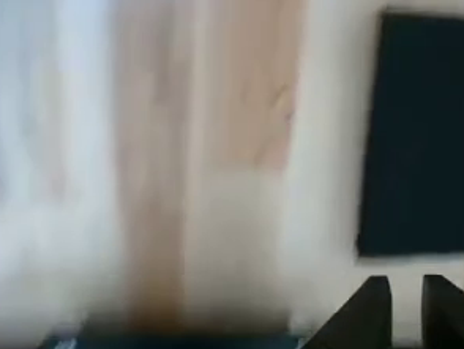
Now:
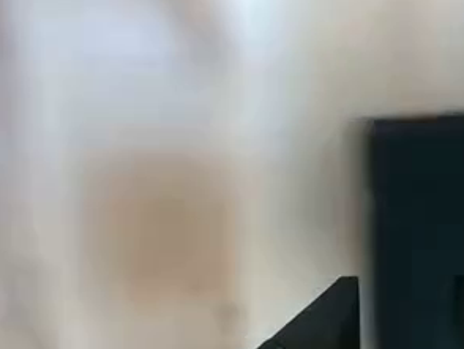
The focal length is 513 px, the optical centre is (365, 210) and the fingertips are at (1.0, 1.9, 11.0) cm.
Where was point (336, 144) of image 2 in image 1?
[361, 22]
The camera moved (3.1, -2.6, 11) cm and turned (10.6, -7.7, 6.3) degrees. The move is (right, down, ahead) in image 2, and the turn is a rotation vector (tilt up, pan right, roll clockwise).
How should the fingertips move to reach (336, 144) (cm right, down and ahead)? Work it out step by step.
In image 1: (361, 22)
Lens distortion: small
With the camera's turn undone = (361, 22) rotated by (-10.6, 7.7, -6.3) degrees = (414, 121)
Shift in x = 414 - 336 = 78 px
Pixels from centre = 414 - 365 = 49 px
Depth = (focal length × move right - pixels from centre × move ahead) / shift = (513 × 3.1 - 49 × 11) / 78 = (1590.3 - 539) / 78 = 1051.3 / 78 = 13.5 cm
Right of the camera = (x - centre x) × depth / focal length = (336 - 365) × 13.5 / 513 = -0.8 cm
Down from the camera = (y - centre y) × depth / focal length = (144 - 210) × 13.5 / 513 = -1.7 cm
Offset = (right, down, depth) - fingertips = (-0.8, -1.7, 13.5) - (1.0, 1.9, 11.0) = (-1.8, -3.6, 2.5) cm
Would the fingertips close on that exact spot? no
